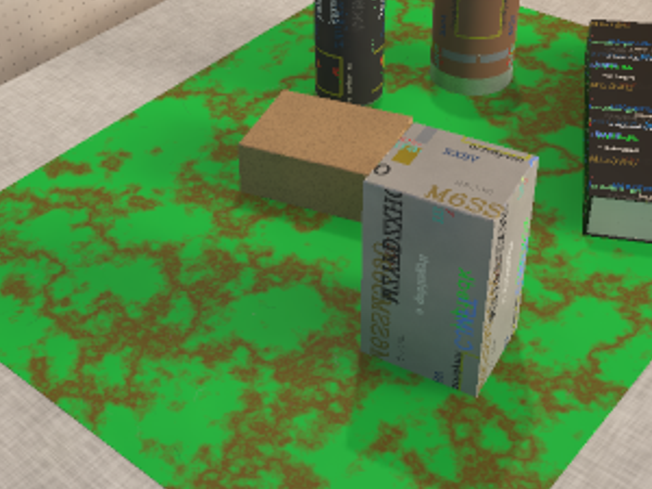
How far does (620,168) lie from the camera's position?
2.375 feet

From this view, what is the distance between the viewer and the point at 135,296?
2.220ft

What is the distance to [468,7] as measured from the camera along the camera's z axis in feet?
2.64

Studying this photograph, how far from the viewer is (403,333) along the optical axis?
24.20 inches

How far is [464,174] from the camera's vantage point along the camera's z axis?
1.855 ft

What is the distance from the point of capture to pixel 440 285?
0.58 m

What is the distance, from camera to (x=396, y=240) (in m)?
0.57

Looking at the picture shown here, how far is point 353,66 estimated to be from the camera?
81.0 centimetres
